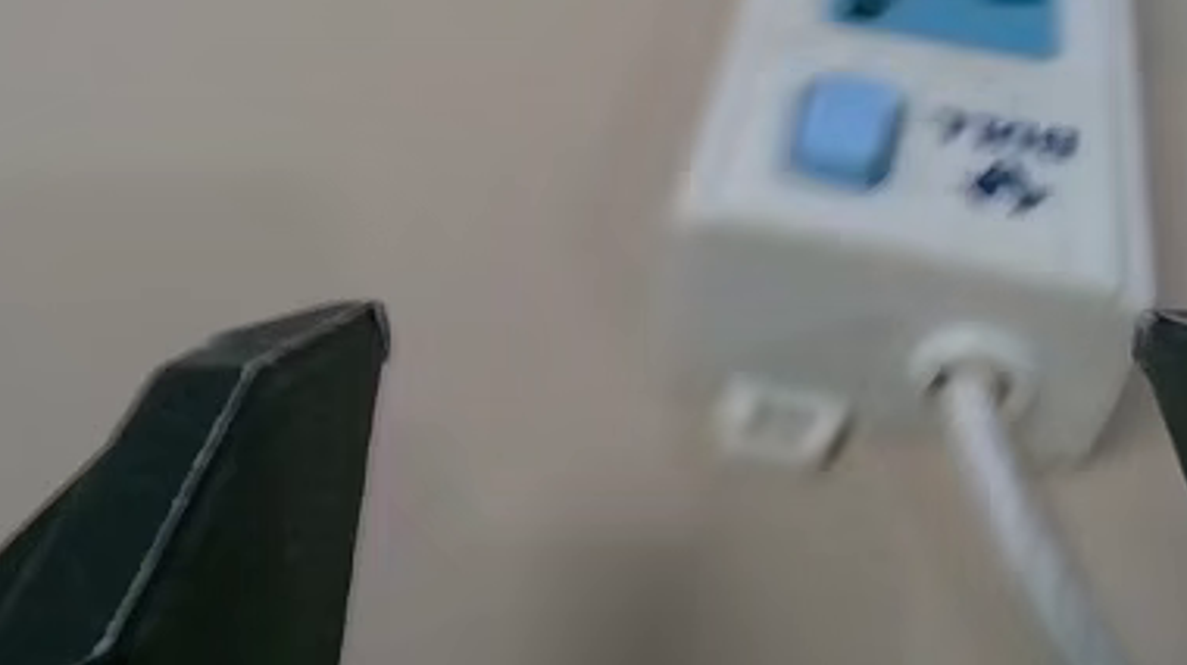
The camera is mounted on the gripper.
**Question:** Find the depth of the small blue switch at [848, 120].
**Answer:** around 15.4 cm

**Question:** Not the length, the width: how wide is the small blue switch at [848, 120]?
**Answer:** around 1.3 cm

